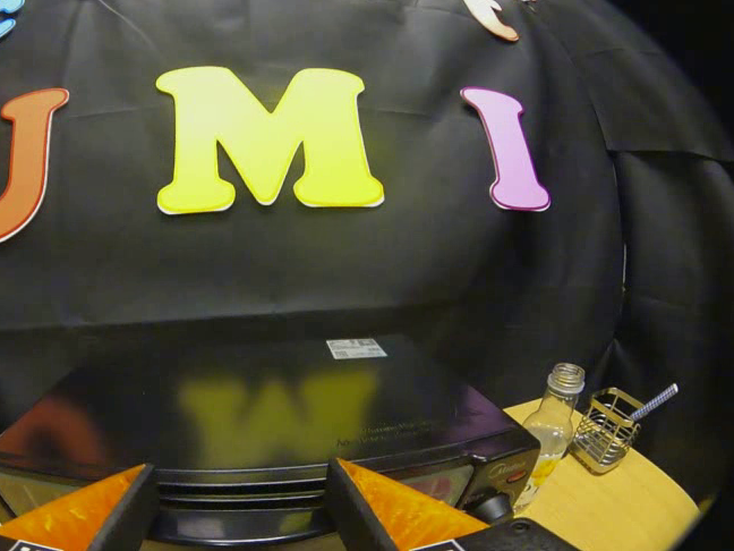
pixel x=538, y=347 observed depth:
0.669 m
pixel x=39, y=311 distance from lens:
0.327 m
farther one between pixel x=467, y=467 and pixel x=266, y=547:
pixel x=467, y=467
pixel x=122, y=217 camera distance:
0.389 m
